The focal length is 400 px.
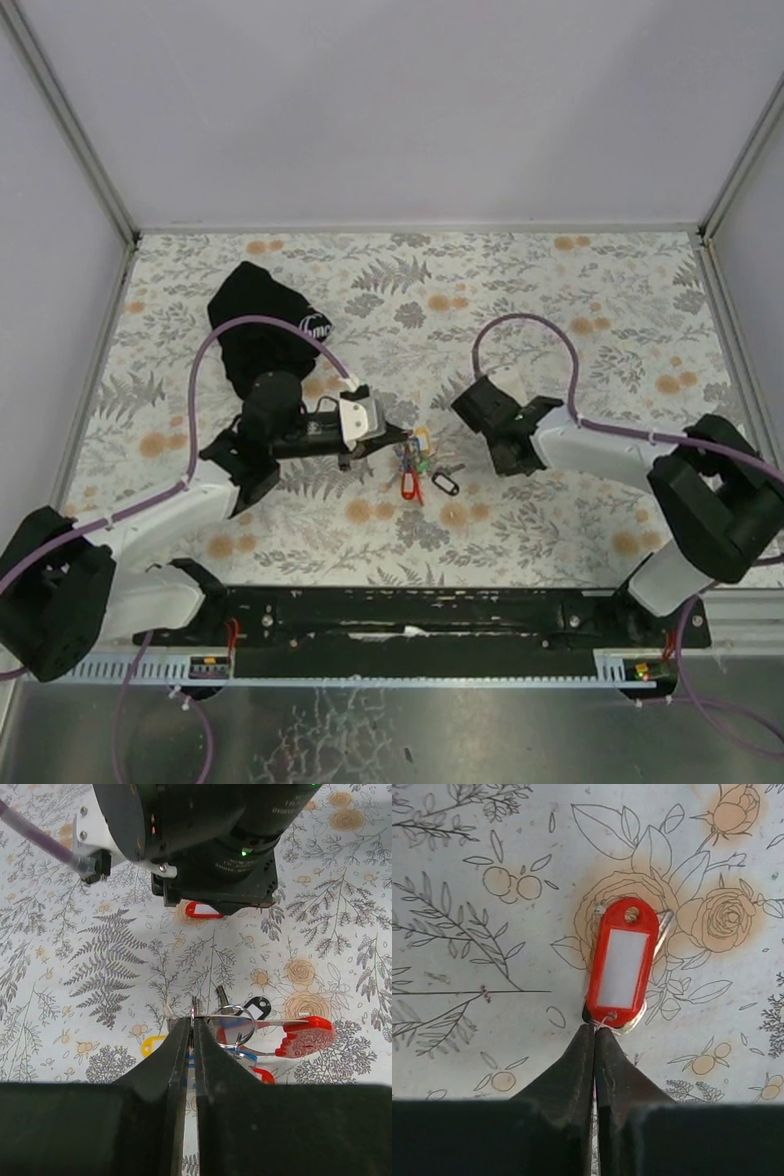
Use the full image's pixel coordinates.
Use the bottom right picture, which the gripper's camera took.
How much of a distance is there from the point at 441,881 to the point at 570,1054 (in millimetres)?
67

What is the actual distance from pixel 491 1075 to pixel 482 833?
0.088 metres

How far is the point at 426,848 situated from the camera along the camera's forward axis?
121 millimetres

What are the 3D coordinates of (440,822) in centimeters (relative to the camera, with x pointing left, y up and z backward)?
(4.4, 4.7, -11.9)

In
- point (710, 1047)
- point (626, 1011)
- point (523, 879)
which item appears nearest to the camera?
point (523, 879)

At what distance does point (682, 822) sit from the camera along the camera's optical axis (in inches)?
5.41

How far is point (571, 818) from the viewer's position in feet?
0.420

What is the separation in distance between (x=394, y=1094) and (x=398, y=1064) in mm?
13

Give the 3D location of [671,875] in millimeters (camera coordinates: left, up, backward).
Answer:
(-30, 38, -143)

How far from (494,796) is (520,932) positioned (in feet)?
0.140

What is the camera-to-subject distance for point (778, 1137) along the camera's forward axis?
0.104ft

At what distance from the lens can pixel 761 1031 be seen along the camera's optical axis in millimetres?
181

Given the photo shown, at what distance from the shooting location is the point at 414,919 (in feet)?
0.417

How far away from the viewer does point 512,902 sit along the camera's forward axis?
133 mm

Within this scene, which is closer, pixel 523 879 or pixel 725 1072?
pixel 523 879

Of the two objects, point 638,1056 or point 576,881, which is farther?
point 638,1056

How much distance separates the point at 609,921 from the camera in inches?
5.53
